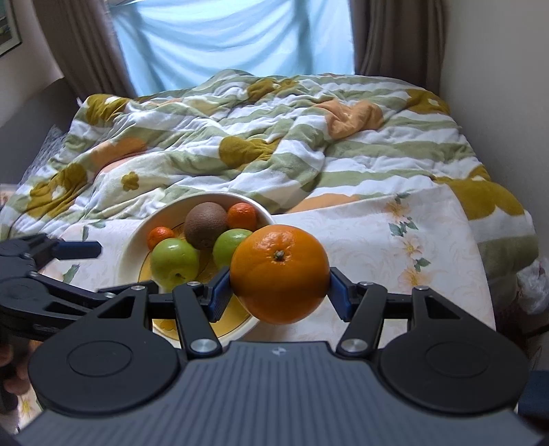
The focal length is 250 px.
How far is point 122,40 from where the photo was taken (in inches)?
40.16

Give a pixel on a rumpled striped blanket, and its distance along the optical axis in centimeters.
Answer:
(267, 137), 75.9 centimeters

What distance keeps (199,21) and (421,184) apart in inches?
51.91

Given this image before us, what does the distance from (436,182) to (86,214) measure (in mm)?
994

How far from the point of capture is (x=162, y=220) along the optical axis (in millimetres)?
301

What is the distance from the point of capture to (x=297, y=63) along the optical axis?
1.216 m

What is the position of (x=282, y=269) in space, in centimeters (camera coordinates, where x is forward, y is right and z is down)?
(11.0, 0.2, 2.6)

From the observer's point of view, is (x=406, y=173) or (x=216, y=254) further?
(x=406, y=173)

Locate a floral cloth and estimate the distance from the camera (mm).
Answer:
(394, 247), 259 mm

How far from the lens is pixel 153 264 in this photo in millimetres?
231

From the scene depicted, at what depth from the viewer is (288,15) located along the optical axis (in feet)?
3.332

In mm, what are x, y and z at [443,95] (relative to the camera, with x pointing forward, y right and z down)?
(925, 778, -544)

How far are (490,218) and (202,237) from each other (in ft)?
1.561

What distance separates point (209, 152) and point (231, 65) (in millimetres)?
852

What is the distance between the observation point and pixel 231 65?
123.4cm

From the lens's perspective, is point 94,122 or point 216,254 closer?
point 216,254

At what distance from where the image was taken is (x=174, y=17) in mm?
1008

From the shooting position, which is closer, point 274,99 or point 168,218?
point 168,218

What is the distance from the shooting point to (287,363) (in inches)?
2.02
